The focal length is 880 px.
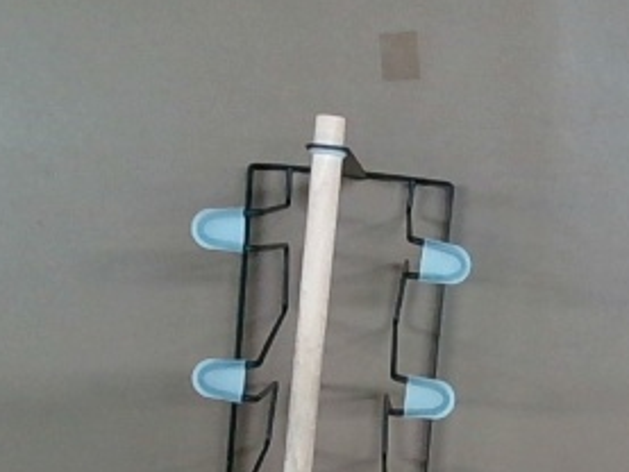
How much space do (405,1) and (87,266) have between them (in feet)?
0.87

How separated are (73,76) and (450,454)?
0.34 m

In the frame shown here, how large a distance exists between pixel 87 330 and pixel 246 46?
0.21 meters

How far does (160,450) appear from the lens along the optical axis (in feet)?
1.94

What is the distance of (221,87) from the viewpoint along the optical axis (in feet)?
1.92

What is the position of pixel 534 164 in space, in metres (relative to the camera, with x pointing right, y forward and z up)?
(0.142, 0.561, 0.046)

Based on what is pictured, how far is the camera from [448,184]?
1.862 feet

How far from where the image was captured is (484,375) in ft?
1.85

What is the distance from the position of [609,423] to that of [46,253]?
38.4cm

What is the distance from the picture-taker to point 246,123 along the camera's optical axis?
1.915 ft

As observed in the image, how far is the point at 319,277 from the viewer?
1.332 feet

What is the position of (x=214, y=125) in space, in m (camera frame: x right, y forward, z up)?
(-0.061, 0.586, 0.068)

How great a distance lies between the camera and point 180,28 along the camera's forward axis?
0.59m

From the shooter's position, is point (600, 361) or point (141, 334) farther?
point (141, 334)

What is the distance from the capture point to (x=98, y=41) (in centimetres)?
59.5

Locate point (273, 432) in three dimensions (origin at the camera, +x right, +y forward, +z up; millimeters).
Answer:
(-26, 583, -130)

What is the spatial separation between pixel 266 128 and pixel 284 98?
2.2 centimetres

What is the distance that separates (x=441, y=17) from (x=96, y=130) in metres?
0.23

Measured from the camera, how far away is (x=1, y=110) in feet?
1.98

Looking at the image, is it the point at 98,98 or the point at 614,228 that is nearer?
the point at 614,228
